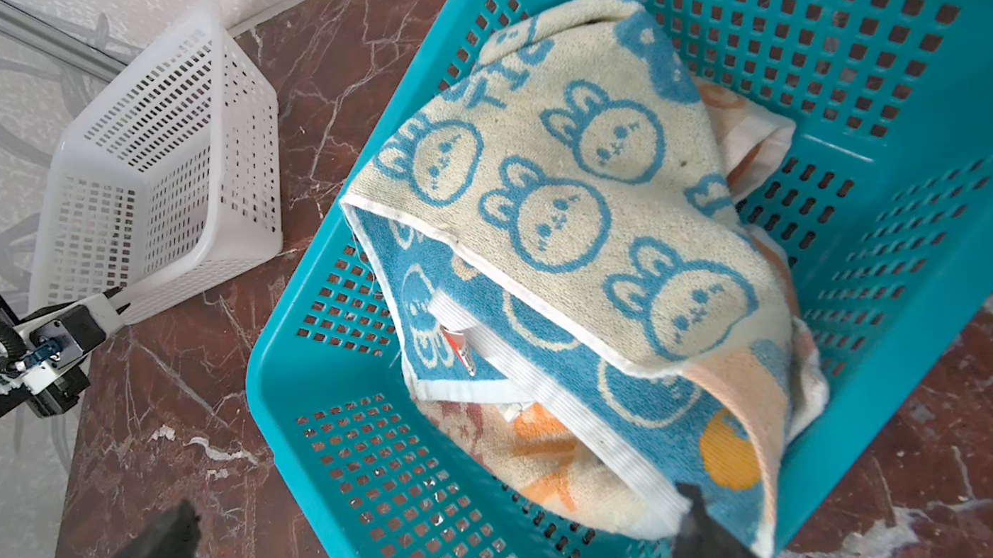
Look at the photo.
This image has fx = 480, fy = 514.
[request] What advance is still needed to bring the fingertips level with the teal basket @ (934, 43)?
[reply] 14.0 cm
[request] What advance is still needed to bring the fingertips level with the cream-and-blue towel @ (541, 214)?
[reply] 16.6 cm
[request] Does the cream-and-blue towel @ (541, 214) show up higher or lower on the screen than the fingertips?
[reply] higher
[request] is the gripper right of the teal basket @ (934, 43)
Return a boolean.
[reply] false
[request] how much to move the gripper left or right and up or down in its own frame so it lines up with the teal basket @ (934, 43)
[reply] 20.2 cm to the right, 7.3 cm up
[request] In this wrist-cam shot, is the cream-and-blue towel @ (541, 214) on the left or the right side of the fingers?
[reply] right
